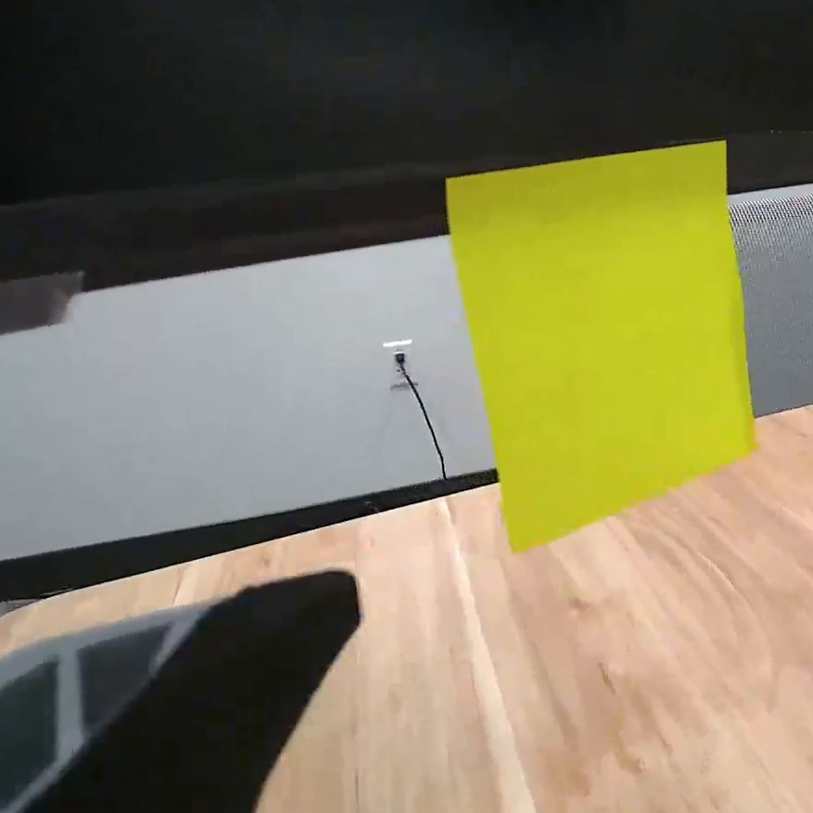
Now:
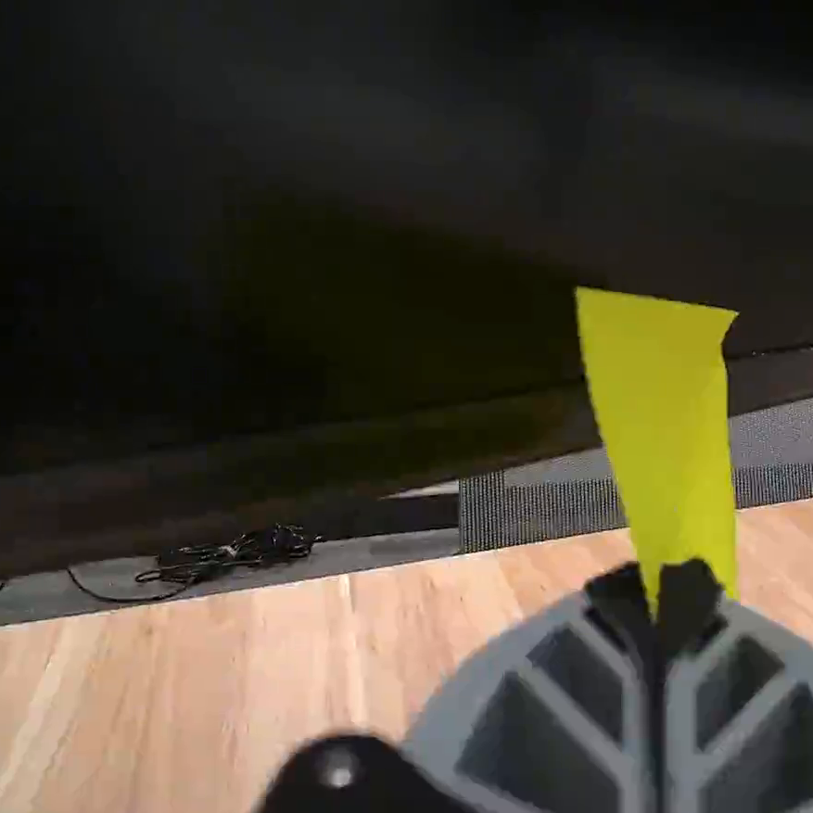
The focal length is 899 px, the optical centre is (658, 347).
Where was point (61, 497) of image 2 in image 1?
[207, 195]
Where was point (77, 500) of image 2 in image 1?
[220, 199]
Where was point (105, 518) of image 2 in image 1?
[243, 217]
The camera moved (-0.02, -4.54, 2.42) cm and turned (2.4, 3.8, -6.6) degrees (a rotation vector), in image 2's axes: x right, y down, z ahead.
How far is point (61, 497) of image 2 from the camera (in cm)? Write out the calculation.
In image 1: (207, 195)
Lens distortion: too large to triangulate
Depth by eye ≈ 10.7 cm
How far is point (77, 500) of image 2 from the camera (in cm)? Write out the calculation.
In image 1: (220, 199)
Lens distortion: too large to triangulate
Depth by eye ≈ 10.9 cm
